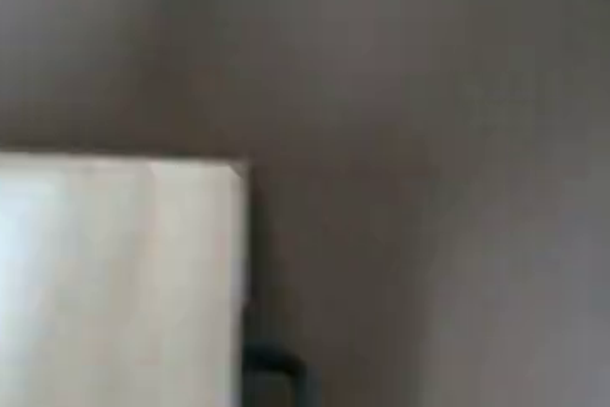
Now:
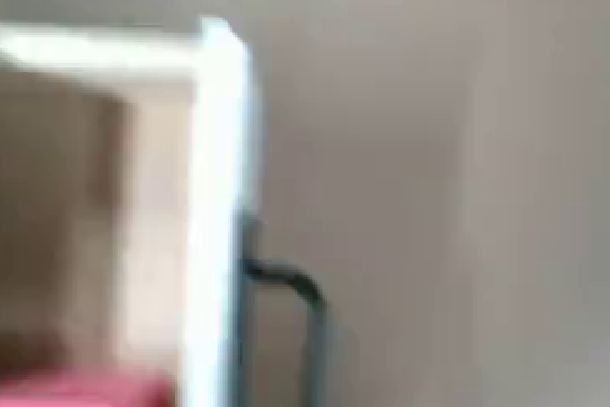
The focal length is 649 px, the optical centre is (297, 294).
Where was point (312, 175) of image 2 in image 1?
[417, 213]
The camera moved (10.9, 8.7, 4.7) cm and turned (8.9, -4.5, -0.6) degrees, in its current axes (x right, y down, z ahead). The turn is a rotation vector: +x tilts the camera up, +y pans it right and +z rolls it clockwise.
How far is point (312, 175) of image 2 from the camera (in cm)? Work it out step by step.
Same point in image 1: (417, 213)
Lens distortion: small
Without the rotation = (417, 213) rotated by (-8.9, 4.5, 0.6) degrees = (470, 315)
Shift in x = 470 - 312 = 158 px
Pixels from centre = 470 - 297 = 173 px
Depth = (focal length * move right - pixels from centre * move ahead) / shift = (649 * 10.9 - 173 * 4.7) / 158 = (7074.1 - 813.1) / 158 = 6261 / 158 = 39.6 cm
